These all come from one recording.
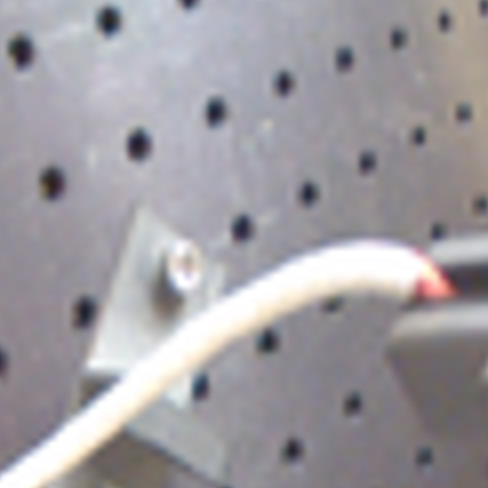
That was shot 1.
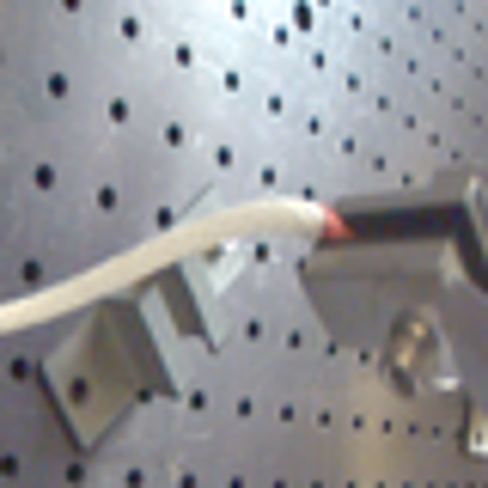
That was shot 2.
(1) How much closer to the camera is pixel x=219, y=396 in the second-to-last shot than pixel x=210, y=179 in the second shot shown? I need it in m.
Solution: 0.033 meters
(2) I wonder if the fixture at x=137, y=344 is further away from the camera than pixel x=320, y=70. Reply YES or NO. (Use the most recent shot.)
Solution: NO
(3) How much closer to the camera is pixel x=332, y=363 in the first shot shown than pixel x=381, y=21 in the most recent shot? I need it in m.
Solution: 0.087 meters
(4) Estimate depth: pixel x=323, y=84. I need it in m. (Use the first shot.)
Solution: 0.247 meters
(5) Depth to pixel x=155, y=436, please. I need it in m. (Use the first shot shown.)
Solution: 0.178 meters
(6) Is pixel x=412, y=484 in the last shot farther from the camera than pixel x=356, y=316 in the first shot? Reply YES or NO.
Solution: YES
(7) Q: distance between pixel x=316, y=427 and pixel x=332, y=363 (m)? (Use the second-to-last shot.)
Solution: 0.015 meters
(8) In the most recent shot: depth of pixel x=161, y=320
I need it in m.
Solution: 0.205 meters
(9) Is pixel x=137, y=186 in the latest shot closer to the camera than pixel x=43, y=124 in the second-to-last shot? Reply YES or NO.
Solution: NO
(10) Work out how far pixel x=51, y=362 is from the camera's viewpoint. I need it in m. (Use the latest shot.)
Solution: 0.205 meters
